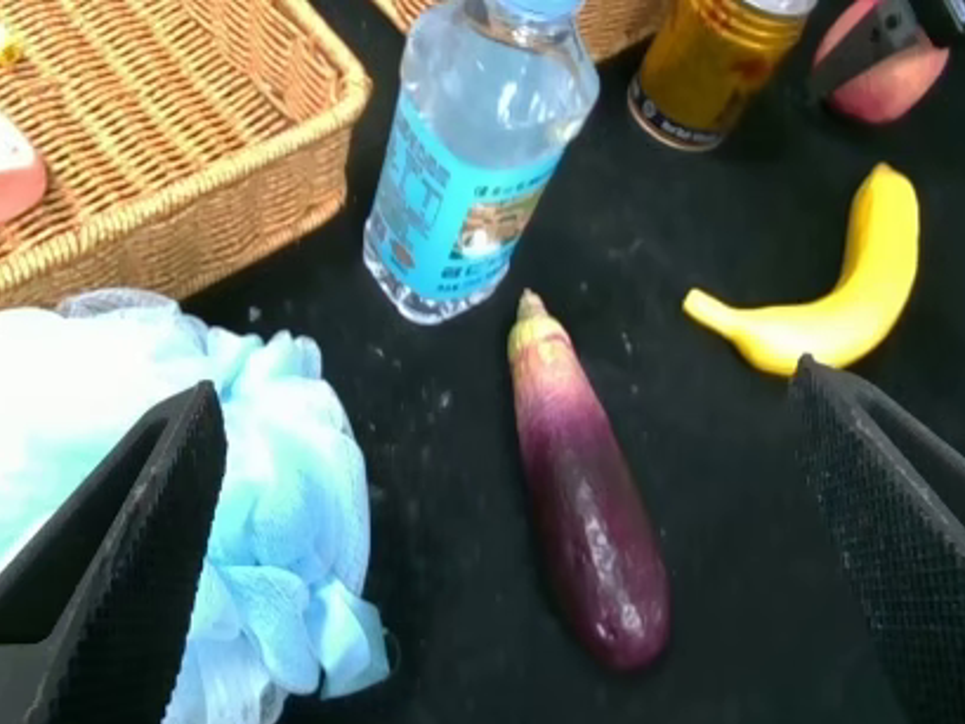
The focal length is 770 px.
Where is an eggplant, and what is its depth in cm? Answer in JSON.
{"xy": [607, 576], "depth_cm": 28.2}
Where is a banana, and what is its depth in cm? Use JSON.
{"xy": [831, 328], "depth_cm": 37.2}
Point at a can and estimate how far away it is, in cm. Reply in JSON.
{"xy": [723, 43], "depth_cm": 38.5}
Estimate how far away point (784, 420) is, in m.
0.373
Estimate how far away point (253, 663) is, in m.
0.200
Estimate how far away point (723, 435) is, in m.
0.361
